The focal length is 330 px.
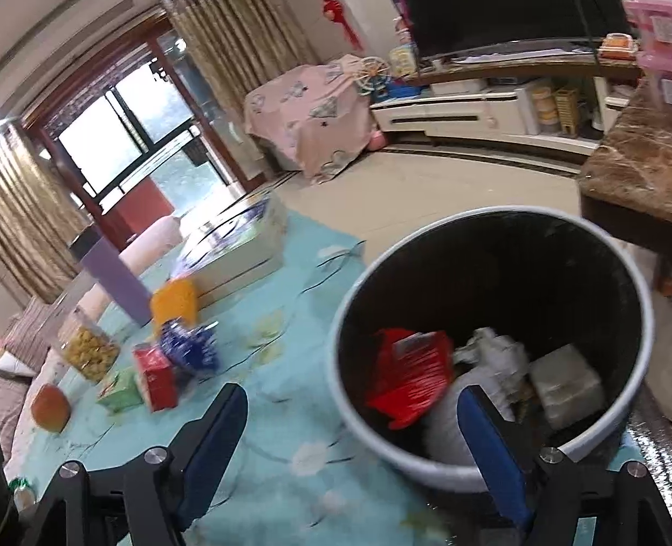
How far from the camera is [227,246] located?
36.6cm

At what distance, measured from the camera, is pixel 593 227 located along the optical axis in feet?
0.489

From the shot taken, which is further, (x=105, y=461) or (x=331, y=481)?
(x=105, y=461)

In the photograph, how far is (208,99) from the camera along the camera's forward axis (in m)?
2.229

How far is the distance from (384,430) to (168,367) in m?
0.198

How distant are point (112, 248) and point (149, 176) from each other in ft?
10.009

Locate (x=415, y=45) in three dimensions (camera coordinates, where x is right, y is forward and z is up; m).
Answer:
(0.394, 1.405, 1.199)

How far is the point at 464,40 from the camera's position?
115.5 cm

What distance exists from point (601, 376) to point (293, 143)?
1.993 m

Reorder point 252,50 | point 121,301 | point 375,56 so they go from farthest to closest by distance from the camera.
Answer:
point 252,50, point 375,56, point 121,301

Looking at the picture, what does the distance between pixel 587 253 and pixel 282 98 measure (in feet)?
7.515

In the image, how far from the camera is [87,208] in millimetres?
2175

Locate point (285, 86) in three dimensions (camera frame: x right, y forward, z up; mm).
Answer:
(-363, 2068, 1327)

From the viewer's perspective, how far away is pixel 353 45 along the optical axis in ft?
6.247

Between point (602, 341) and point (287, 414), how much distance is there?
208 mm

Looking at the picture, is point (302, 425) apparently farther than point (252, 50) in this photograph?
No

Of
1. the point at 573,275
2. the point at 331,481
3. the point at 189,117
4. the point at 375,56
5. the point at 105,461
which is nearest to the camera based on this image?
the point at 331,481

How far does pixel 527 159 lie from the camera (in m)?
1.092

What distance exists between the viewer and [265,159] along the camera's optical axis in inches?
97.24

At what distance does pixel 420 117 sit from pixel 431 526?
1.656 metres

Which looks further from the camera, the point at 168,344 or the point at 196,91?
the point at 196,91

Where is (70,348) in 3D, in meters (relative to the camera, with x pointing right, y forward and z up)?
(-0.405, 0.374, -0.104)

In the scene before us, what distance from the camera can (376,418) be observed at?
6.44 inches
